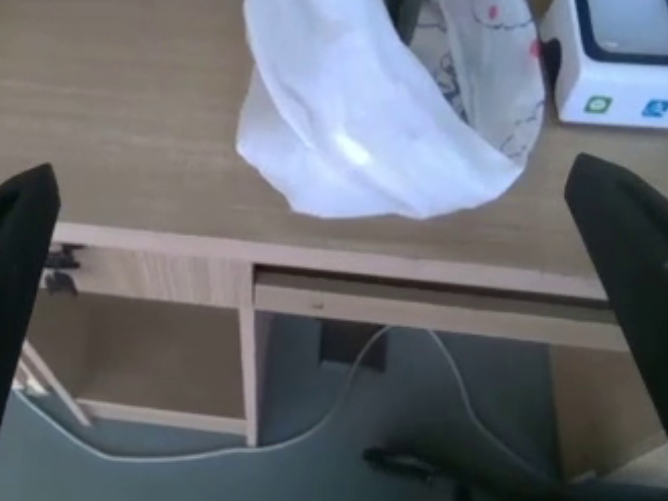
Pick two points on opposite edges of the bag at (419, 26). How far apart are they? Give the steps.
Physical size ≈ 21.3 cm
Edge pixels: (246, 23), (535, 29)
Size in the image = sqrt((535 - 246)^2 + (29 - 23)^2) = 289 px
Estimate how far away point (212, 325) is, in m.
1.025
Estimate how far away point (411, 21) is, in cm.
51.6
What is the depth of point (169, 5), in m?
0.586
